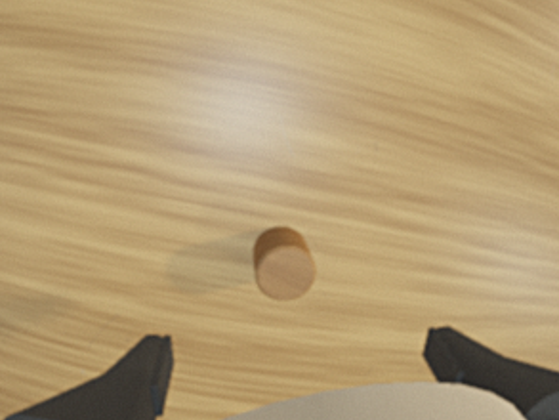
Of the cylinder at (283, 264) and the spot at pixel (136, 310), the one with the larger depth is the spot at pixel (136, 310).
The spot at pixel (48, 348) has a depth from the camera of nineteen centimetres.
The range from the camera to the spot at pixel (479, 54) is seventeen centimetres.
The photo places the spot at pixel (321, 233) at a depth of nineteen centimetres.
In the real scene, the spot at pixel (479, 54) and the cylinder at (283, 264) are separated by thirteen centimetres, point to point.
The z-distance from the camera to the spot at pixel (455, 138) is eighteen centimetres.
